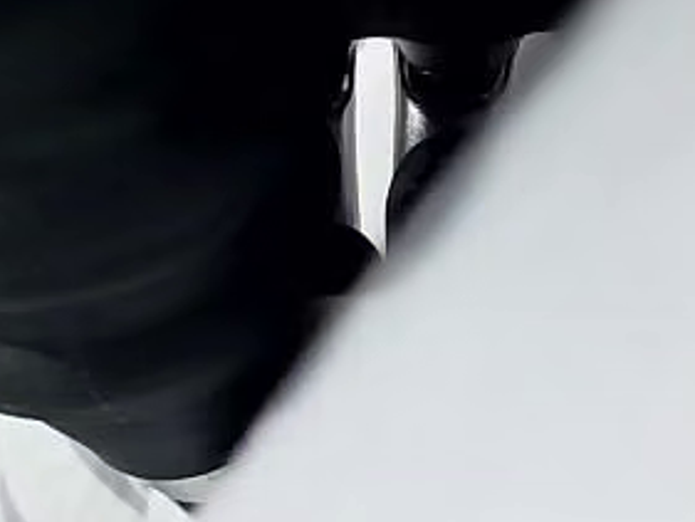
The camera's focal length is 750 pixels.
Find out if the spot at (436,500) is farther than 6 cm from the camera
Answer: Yep
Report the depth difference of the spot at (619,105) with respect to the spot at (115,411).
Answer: Roughly 3.4 cm
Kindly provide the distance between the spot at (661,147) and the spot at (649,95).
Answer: Roughly 0.8 cm
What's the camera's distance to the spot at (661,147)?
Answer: Roughly 9.9 cm
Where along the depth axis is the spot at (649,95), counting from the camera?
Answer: Roughly 10.2 cm
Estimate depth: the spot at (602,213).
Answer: Roughly 10.1 cm
